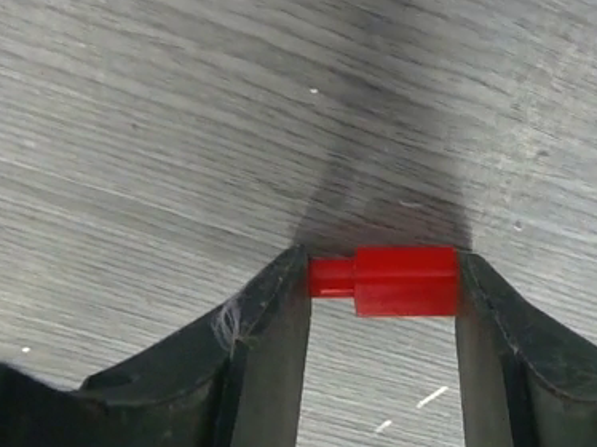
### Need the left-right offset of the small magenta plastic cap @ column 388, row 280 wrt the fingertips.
Should be 0.3 cm to the right.

